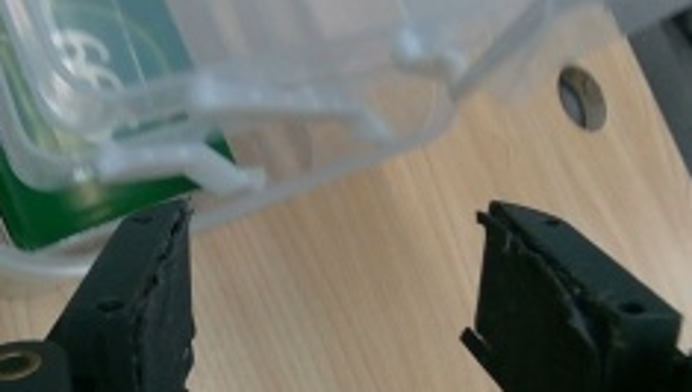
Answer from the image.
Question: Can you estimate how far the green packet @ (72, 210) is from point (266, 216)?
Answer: roughly 0.138 m

